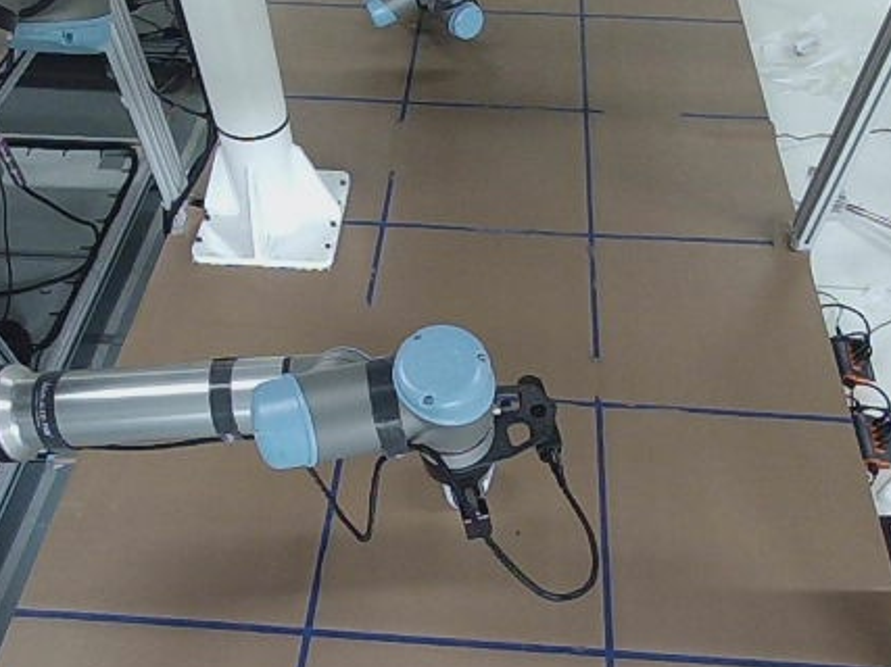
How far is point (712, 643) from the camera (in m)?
1.016
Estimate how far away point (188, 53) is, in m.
1.189
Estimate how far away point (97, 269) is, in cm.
243.6
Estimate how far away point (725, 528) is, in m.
1.114
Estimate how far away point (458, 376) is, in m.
0.579
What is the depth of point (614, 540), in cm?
109.7
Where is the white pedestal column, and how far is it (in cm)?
(263, 203), 137.0 cm
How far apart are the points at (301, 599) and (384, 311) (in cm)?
53.9
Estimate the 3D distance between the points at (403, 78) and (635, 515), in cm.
119.9
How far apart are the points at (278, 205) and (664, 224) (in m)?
0.737
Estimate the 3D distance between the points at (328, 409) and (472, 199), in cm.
103.2
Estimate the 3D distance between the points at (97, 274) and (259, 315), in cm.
137.0
